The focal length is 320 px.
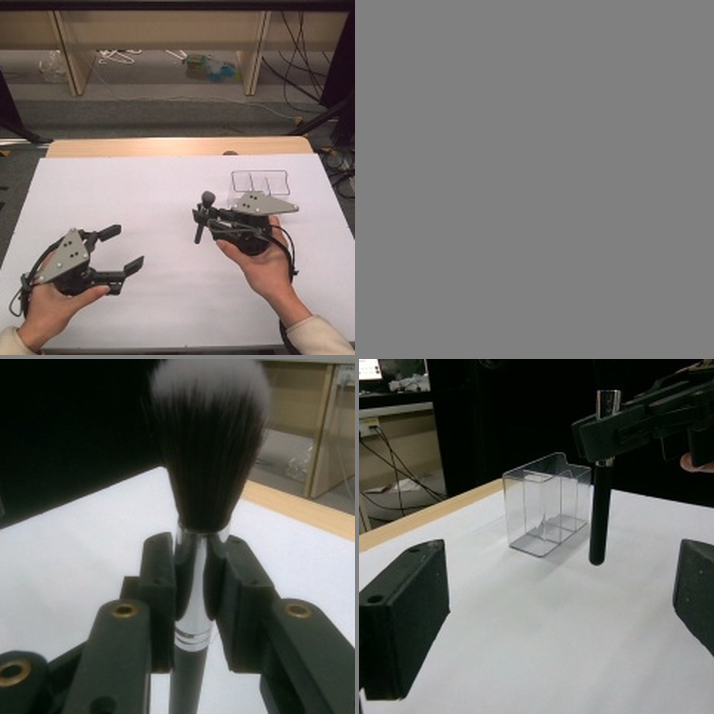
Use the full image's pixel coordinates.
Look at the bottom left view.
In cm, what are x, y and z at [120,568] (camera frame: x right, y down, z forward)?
(-6.8, 3.8, 37.8)

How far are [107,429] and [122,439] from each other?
0.089 metres

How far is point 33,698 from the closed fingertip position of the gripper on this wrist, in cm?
7.0

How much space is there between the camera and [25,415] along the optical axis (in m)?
0.851

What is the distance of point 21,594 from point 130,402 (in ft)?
3.278

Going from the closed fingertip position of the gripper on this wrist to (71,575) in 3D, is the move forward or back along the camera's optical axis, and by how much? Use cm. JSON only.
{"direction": "forward", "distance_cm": 25.9}

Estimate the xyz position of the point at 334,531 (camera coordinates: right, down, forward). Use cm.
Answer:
(21.7, -0.7, 45.3)

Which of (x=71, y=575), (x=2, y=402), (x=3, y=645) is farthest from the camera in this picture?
(x=2, y=402)

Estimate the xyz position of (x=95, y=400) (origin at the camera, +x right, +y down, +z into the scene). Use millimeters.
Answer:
(-268, -440, 1030)

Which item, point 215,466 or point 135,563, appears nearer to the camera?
point 215,466

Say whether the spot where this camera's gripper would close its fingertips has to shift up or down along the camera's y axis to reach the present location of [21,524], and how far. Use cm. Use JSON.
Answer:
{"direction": "up", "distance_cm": 2.8}

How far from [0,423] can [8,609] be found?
66.6cm

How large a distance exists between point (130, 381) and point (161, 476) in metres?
0.736

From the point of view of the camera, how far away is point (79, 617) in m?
0.318

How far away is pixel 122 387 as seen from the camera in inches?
44.06

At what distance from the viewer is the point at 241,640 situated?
0.265ft

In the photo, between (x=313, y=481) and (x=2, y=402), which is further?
(x=313, y=481)

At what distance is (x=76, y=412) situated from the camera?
0.979 m

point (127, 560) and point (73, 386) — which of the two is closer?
point (127, 560)

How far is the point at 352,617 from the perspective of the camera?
30.4 cm

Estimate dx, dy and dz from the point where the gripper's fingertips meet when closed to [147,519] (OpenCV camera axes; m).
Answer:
(-0.048, -0.033, 0.354)

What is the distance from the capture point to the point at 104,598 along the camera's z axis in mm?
339

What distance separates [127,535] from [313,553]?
0.232m

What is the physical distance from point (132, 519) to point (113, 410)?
77.9 cm

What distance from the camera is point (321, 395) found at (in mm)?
1497

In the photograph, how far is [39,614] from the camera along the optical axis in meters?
0.323

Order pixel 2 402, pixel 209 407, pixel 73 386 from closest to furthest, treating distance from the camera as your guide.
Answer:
pixel 209 407, pixel 2 402, pixel 73 386
